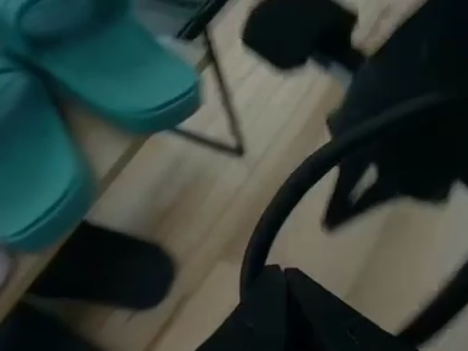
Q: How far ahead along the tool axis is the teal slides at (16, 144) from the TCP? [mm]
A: Estimated 215 millimetres.
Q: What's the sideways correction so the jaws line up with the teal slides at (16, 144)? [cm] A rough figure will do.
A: Should be 19 centimetres left.
